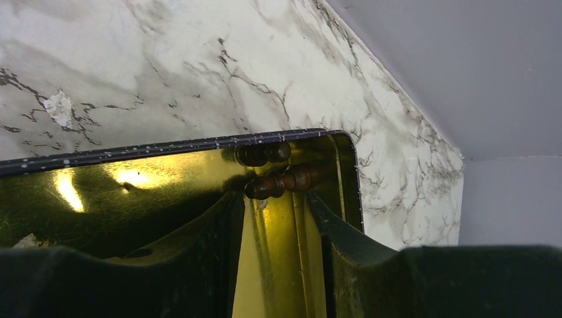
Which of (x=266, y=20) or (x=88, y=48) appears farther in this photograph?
(x=266, y=20)

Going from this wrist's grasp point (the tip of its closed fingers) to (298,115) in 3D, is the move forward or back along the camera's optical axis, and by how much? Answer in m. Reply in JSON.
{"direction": "forward", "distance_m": 0.049}

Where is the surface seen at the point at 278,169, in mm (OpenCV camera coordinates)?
(-2, 5, 170)

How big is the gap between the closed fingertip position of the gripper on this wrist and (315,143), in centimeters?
3.9

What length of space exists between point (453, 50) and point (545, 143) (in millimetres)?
257

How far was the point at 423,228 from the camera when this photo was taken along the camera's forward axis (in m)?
0.350

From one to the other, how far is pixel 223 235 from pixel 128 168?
5.1 cm

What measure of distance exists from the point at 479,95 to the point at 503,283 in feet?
1.175

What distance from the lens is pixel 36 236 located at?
3.90 inches

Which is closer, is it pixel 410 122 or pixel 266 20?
pixel 266 20

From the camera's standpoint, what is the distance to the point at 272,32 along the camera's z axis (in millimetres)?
183

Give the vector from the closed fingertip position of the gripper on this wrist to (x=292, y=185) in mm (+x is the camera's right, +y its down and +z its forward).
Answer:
(11, -5, 12)

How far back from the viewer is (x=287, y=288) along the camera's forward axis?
0.585ft

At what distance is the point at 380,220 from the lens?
27.5 cm

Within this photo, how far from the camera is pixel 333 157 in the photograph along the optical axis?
15.7 centimetres

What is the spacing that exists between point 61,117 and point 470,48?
303mm

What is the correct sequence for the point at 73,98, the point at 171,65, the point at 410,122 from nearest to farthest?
the point at 73,98
the point at 171,65
the point at 410,122

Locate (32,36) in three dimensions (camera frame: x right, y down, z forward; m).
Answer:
(-0.090, -0.045, 0.102)

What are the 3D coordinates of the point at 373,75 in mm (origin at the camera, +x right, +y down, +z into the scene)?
(86, -80, 270)

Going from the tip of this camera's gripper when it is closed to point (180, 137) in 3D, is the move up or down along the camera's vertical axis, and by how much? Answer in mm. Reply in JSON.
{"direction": "up", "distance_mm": 30}

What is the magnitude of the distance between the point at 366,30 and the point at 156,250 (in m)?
0.254

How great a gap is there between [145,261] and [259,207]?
0.106m

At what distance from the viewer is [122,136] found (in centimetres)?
12.2

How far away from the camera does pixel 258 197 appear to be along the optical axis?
0.484 feet

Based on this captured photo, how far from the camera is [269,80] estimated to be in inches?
7.10

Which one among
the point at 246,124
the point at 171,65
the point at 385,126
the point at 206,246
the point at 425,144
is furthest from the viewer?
the point at 425,144

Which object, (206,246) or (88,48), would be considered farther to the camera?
(88,48)
